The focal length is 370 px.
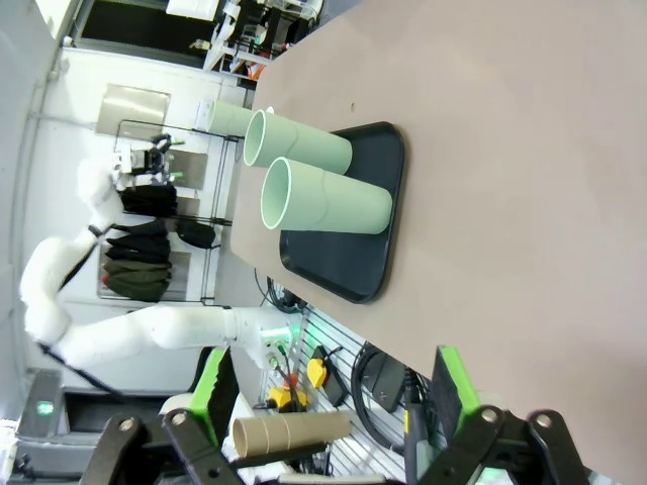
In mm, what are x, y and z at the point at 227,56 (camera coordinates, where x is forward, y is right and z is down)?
(3174, -950, -1929)

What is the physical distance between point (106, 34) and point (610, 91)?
195.21 inches

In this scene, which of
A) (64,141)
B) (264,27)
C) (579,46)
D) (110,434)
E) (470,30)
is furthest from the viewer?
(64,141)

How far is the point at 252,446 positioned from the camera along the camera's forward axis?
62.6 cm

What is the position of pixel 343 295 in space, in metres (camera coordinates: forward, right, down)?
(0.541, 0.028, 0.065)

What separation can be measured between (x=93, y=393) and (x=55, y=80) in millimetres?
4122

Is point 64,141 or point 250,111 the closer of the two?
point 250,111

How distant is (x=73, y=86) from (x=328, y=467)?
14.934ft

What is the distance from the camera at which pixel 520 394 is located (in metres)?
0.297

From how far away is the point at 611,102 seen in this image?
0.233 meters

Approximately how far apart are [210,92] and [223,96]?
169 millimetres

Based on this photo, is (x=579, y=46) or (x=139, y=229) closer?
(x=579, y=46)

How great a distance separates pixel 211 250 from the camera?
419.4cm

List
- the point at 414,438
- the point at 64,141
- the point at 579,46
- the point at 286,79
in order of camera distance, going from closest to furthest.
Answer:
the point at 579,46, the point at 414,438, the point at 286,79, the point at 64,141

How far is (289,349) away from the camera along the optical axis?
977 mm

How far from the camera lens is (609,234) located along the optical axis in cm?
24.0

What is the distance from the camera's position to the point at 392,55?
1.655 feet

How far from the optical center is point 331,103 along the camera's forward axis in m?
0.656

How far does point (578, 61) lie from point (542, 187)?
136 millimetres

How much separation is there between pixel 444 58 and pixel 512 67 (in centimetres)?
11.2

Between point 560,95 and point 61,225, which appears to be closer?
point 560,95

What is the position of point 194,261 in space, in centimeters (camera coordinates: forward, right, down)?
(413.6, -152.7, 10.9)

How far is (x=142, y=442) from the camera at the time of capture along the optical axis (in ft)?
0.289
